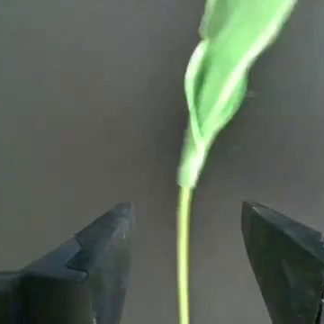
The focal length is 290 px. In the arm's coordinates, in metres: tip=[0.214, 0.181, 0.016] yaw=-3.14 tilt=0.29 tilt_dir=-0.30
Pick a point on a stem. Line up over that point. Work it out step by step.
Stem: at (184, 243)
Spot straight below the gripper: (206, 188)
Error right in the picture: about -0.009 m
Error up in the picture: about -0.029 m
Picture right, in the arm's axes = (cos(yaw), sin(yaw)) = (cos(-3.14), sin(-3.14)) = (-1.000, -0.002)
Picture up, in the arm's axes = (-sin(yaw), cos(yaw)) = (0.002, -1.000)
Move = error right * picture right + error up * picture up = -0.009 * (-1.000, -0.002) + (-0.029) * (0.002, -1.000) = (0.009, 0.029) m
New position = tip + move = (0.214, 0.181) + (0.009, 0.029) = (0.223, 0.210) m
Distance to move = sqrt(0.009^2 + 0.029^2) = 0.030 m
Lined up before moving (within 0.02 m)? 0.030 >= 0.02, so no
